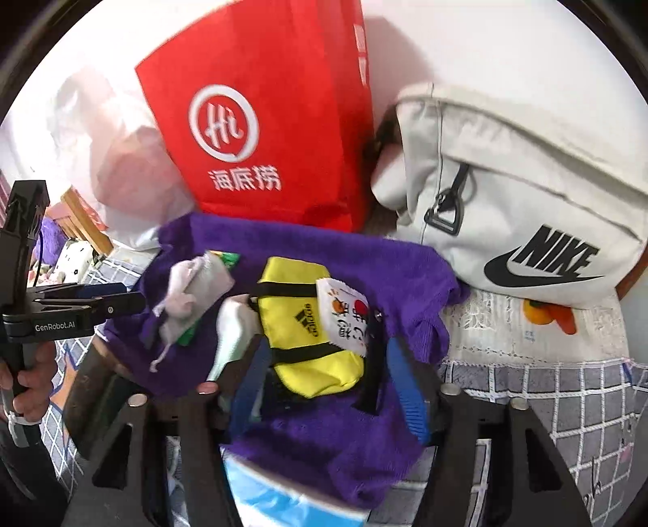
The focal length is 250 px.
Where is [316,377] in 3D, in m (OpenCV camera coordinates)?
(-0.008, 0.065, 0.150)

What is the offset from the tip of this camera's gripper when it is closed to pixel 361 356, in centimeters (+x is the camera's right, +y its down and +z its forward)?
(2.2, 2.3, 4.6)

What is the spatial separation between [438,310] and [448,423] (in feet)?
0.420

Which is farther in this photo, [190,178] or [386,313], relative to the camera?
[190,178]

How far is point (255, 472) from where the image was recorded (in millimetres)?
105

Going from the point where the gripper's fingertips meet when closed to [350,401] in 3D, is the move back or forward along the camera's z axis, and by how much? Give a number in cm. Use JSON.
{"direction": "forward", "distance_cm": 4.4}

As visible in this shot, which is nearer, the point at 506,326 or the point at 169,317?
the point at 506,326

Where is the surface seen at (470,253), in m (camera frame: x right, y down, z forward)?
(0.124, -0.019, 0.195)

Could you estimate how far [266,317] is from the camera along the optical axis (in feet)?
0.535

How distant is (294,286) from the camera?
0.184 metres

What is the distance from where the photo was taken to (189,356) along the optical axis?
210 mm

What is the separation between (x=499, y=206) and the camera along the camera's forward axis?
0.522 feet

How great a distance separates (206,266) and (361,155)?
21.3 centimetres

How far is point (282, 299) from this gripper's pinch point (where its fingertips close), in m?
0.059

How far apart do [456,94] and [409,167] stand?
3.17 inches

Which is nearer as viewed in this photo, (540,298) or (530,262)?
(530,262)

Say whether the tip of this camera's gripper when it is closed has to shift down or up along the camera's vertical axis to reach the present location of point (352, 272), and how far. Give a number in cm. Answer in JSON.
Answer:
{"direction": "up", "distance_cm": 4.0}

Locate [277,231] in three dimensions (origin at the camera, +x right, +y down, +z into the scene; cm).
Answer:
(-5.7, -4.9, 26.8)

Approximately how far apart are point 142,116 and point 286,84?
0.322m

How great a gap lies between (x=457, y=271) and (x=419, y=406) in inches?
6.82

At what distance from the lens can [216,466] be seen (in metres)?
0.043

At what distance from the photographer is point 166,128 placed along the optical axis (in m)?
0.209

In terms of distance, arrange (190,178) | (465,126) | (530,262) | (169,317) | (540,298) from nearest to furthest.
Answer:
(465,126), (530,262), (540,298), (169,317), (190,178)

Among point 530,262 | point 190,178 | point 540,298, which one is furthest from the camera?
point 190,178

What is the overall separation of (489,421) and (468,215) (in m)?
0.168

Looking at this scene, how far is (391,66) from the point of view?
0.201 meters

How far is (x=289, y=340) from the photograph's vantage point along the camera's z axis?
15.9 cm
